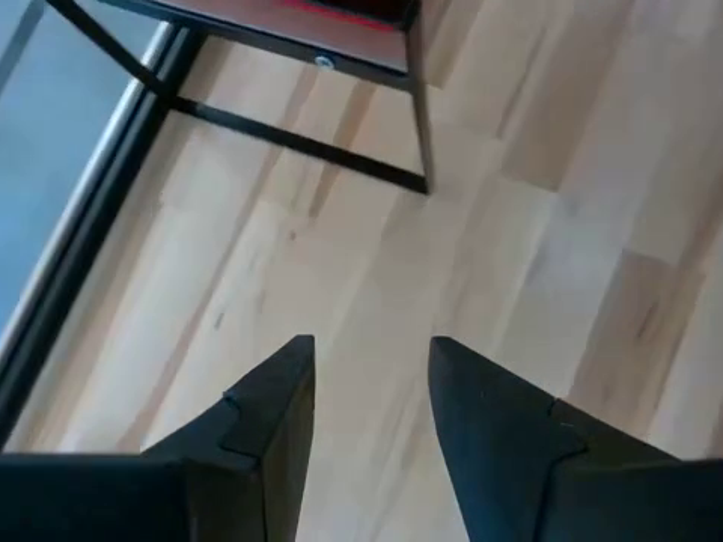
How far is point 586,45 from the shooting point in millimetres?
317

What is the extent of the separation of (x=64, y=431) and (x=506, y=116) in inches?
14.21

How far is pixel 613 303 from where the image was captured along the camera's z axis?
0.932 ft

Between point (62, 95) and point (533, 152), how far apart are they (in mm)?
1519

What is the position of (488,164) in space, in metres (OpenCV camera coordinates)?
(0.079, -0.067, 0.311)

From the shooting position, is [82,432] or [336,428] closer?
[336,428]

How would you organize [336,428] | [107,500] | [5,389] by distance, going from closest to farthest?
1. [107,500]
2. [336,428]
3. [5,389]

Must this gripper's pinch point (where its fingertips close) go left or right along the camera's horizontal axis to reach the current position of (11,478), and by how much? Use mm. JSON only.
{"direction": "left", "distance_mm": 29}

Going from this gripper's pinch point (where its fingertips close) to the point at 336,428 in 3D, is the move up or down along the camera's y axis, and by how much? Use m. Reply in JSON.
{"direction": "down", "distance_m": 0.075}

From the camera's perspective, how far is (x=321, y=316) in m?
0.308

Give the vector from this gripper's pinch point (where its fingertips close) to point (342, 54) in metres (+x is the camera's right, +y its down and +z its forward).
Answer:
(-0.012, -0.099, 0.069)

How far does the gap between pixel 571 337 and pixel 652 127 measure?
13.7 cm

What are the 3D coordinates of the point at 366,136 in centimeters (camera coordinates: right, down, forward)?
(0.3, -9.0, 32.8)

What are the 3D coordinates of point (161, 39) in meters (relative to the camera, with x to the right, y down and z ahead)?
(-0.145, -0.168, 0.346)

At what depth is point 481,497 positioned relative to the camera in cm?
8.0

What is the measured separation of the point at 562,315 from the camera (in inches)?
11.30

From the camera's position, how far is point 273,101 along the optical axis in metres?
0.344

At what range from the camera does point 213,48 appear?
36.1cm

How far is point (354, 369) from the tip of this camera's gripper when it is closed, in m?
0.193

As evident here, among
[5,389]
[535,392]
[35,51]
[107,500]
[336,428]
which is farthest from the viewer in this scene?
[35,51]

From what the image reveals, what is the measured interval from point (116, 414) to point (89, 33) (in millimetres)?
236

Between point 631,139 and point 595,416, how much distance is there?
165 millimetres

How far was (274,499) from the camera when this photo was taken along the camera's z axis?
2.51 inches

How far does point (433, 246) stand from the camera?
0.306m

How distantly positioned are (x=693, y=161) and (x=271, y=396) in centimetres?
31.3

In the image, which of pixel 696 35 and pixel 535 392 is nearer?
pixel 535 392

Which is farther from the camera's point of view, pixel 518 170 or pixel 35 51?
pixel 35 51
